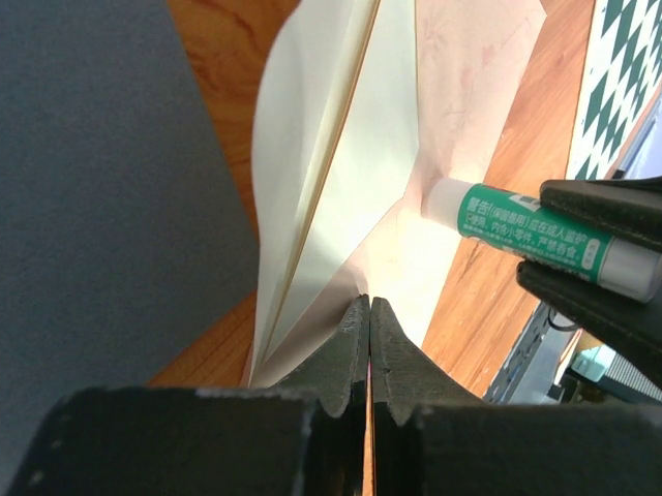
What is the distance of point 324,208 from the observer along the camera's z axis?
11.7 cm

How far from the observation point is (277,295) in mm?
116

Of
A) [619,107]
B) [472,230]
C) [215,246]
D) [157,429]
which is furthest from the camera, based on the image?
[619,107]

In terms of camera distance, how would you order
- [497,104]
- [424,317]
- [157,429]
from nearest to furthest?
[157,429] → [497,104] → [424,317]

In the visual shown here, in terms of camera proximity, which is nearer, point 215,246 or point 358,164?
point 215,246

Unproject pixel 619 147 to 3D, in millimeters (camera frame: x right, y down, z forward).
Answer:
(310, -109, 452)

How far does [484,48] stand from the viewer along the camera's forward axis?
0.152 metres

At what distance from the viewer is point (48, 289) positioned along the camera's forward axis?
7.4 centimetres

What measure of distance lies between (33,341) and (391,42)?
9.9 cm

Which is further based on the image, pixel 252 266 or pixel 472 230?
pixel 472 230

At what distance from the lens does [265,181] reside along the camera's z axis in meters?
0.100

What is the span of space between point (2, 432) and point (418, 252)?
0.131m

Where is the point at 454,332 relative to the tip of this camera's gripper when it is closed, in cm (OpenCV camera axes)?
(5.7, 2.9, 9.8)

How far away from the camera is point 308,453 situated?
3.2 cm

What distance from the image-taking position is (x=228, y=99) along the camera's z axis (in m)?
0.086

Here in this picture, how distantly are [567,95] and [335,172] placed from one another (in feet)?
0.672

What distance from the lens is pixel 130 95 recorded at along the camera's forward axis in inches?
2.87

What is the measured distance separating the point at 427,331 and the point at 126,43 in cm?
17.6

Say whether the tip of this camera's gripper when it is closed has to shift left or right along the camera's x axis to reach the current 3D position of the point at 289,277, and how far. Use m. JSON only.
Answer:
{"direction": "left", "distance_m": 0.023}

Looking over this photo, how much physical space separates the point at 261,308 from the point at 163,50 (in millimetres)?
62

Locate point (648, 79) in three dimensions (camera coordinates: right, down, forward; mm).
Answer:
(338, -181, 445)

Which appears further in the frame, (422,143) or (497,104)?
(497,104)

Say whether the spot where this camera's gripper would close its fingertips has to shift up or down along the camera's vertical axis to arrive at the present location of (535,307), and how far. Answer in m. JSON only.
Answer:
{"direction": "down", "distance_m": 0.038}

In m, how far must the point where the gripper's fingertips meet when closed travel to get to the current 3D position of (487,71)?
0.096

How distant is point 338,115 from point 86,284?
0.065 metres

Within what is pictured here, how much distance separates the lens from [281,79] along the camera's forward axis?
9.3 centimetres

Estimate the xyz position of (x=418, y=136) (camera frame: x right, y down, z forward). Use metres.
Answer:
(0.028, -0.035, 0.140)
